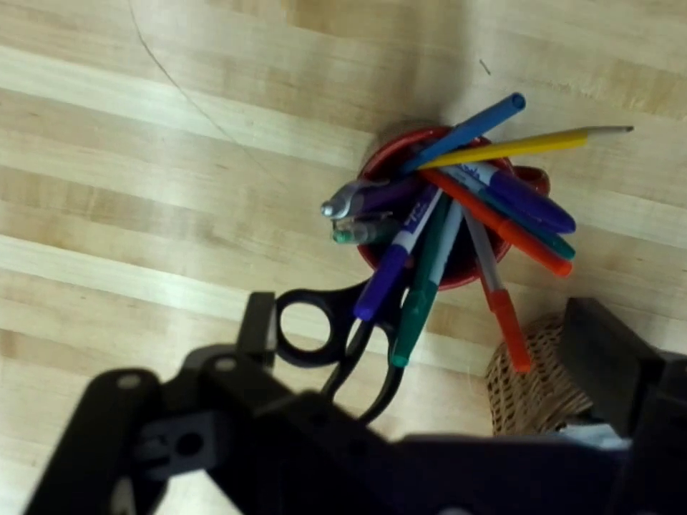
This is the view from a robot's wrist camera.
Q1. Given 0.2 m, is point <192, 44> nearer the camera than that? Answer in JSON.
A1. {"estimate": false}

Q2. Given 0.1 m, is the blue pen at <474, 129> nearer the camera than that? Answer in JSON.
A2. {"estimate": false}

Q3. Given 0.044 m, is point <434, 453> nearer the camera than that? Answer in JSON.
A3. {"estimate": false}

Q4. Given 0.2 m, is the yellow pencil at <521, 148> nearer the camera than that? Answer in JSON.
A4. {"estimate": false}

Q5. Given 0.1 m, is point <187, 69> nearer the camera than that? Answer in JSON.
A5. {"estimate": false}

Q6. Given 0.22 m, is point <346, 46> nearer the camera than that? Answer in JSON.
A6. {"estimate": false}

